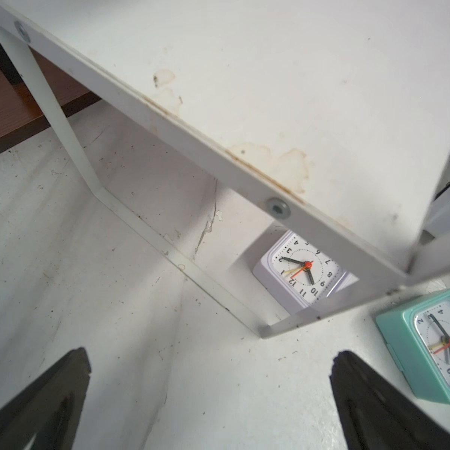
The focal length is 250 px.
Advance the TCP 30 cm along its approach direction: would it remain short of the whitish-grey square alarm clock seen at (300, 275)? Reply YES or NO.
NO
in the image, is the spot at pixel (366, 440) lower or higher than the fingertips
lower
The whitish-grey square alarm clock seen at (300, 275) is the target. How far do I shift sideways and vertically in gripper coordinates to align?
7.6 cm to the right, 5.1 cm down
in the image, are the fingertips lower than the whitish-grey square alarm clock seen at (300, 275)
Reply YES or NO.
YES
